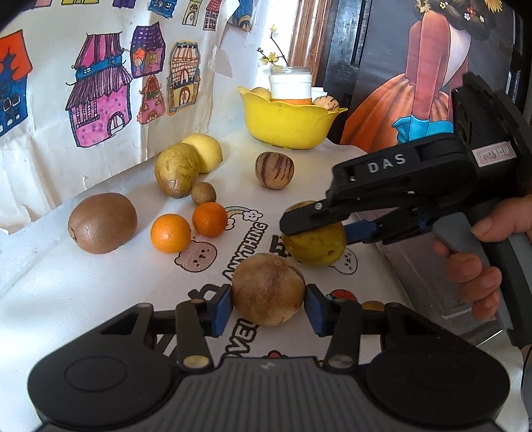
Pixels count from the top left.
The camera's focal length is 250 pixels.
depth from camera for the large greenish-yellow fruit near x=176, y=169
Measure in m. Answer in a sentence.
The large greenish-yellow fruit near x=176, y=169 sits 0.243 m from the camera.
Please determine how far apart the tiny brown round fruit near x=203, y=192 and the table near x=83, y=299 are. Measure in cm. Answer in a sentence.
The distance from the tiny brown round fruit near x=203, y=192 to the table near x=83, y=299 is 15.8 cm.
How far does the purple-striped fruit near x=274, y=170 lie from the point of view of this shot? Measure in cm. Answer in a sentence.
In camera coordinates, the purple-striped fruit near x=274, y=170 has a depth of 29.3 cm.
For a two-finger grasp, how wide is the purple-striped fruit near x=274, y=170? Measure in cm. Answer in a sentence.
The breadth of the purple-striped fruit near x=274, y=170 is about 4.9 cm.
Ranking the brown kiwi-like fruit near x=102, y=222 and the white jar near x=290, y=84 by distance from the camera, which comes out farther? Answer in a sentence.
Of the brown kiwi-like fruit near x=102, y=222 and the white jar near x=290, y=84, the more remote from the camera is the white jar.
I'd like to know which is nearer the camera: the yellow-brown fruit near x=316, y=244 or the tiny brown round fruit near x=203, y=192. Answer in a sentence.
Of the yellow-brown fruit near x=316, y=244 and the tiny brown round fruit near x=203, y=192, the one in front from the camera's view is the yellow-brown fruit.
